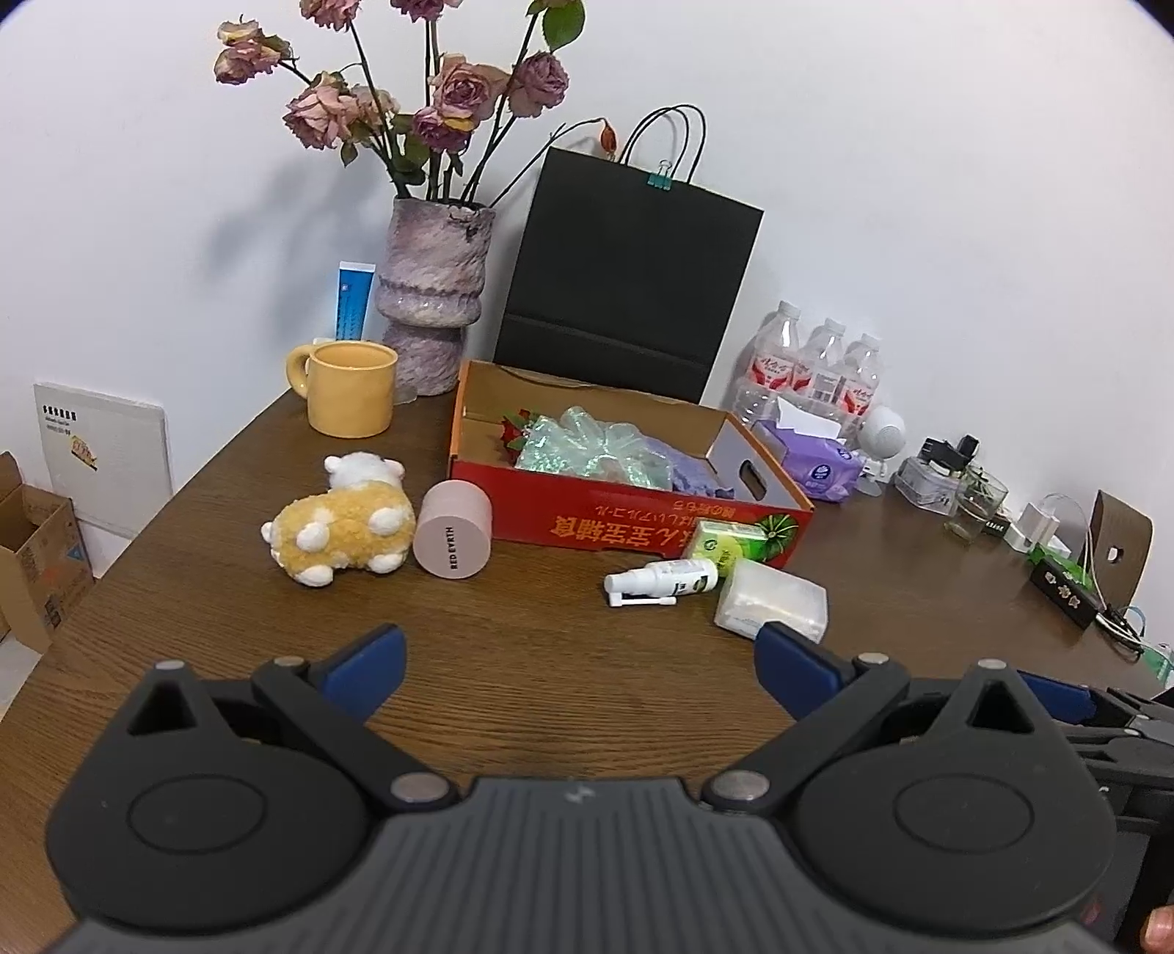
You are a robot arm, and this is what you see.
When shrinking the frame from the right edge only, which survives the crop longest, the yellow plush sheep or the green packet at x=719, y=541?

the yellow plush sheep

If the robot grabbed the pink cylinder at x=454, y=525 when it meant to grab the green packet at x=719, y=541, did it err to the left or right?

left

